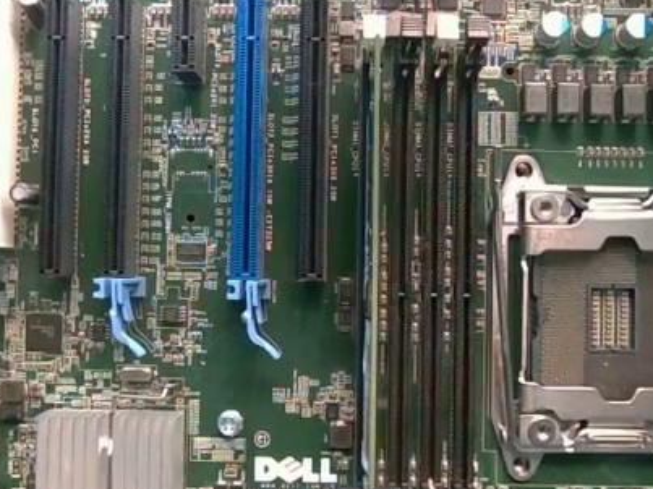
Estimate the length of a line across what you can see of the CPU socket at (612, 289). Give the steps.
Real span ≈ 8.4 cm
Edge pixels: (612, 188), (612, 452)
Span in the image = 452 - 188 = 264 px
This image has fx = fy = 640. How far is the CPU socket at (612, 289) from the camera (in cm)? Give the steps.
Distance from the camera = focal length × real span / span in the image = 640 × 8.4 / 264 = 20.4 cm
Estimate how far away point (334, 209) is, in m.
0.208
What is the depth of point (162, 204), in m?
0.209
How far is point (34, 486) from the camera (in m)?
0.207
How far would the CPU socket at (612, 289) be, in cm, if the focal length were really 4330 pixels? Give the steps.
Distance from the camera = focal length × real span / span in the image = 4330 × 8.4 / 264 = 137.8 cm
